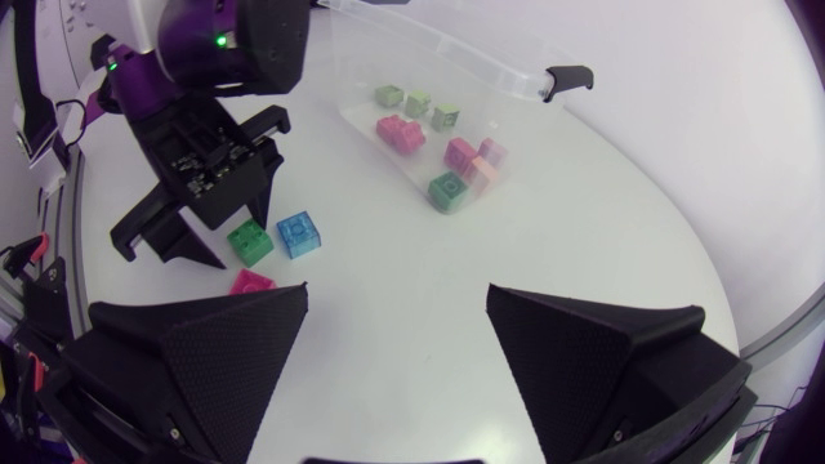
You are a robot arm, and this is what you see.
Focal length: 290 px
To grasp the translucent blue brick at (x=297, y=227), the gripper must open about 0.030 metres.
The picture puts the translucent blue brick at (x=297, y=227) at a depth of 0.254 metres.
